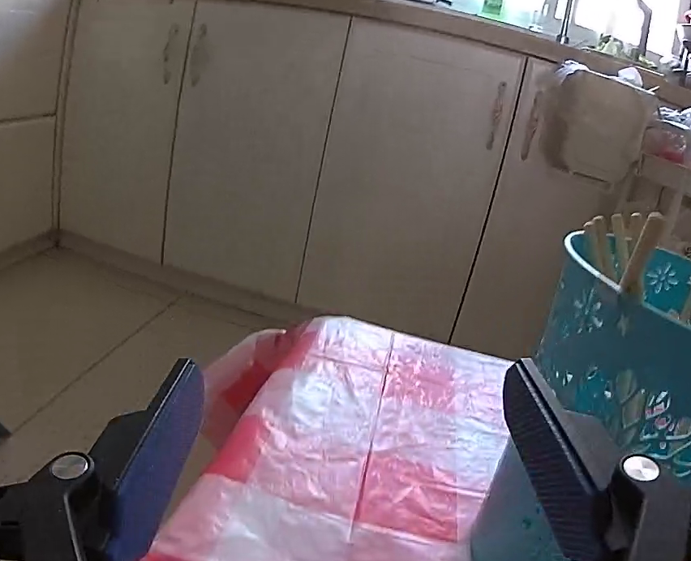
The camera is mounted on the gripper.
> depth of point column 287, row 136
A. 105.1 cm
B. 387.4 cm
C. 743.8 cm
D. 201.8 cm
A.
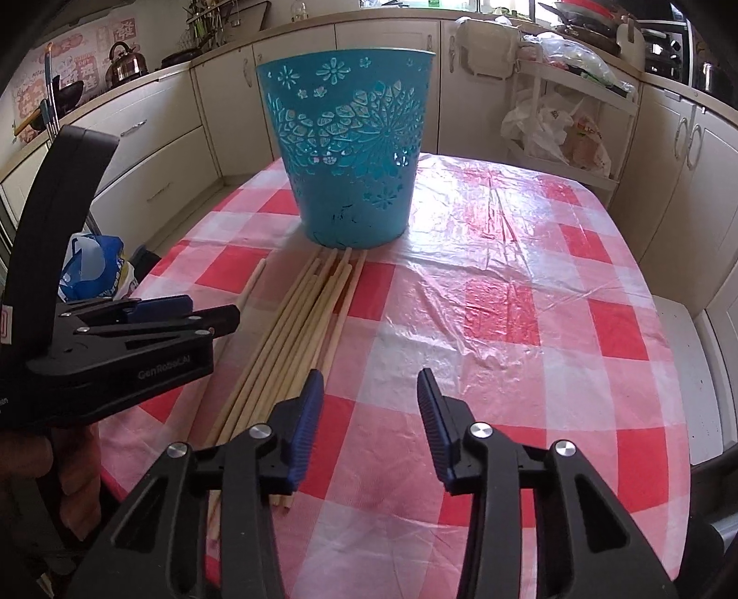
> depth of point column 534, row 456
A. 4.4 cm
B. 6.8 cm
B.
